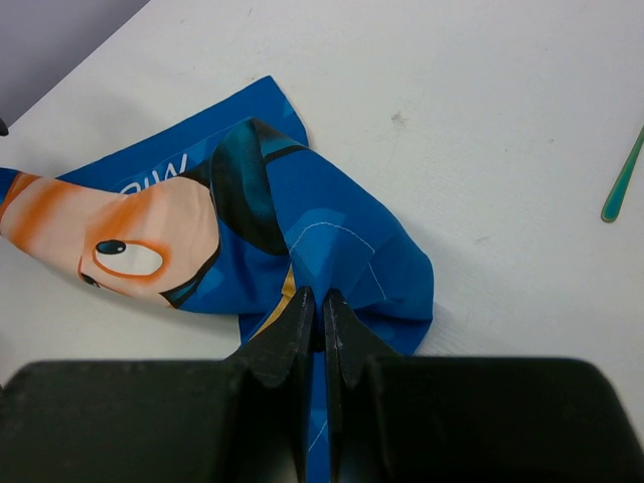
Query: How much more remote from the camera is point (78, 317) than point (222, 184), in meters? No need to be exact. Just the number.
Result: 0.09
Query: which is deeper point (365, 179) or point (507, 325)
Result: point (365, 179)
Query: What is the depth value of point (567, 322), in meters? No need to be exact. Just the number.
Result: 0.28
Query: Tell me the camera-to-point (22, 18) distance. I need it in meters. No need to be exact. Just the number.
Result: 0.54
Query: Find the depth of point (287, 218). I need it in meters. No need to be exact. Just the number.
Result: 0.16
